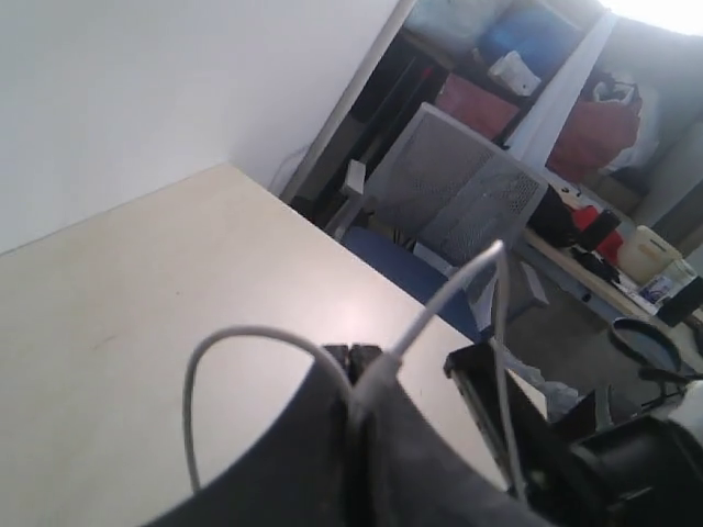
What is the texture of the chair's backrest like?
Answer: The backrest is a grey mesh-like surface covered in tiny holes.
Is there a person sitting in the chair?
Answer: No, it's empty.
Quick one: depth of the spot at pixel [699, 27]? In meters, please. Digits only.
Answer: 1.33
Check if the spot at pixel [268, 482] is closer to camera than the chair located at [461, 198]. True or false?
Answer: true
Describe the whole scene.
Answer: A tilted view shows a mostly bare, pale tabletop next to a plain light wall, with dark gripper parts and a light-coloured cable in the foreground. Beyond the table is a chair with a grey back and a blue seat. Behind it are cluttered shelves or surfaces holding bags, containers and other items.
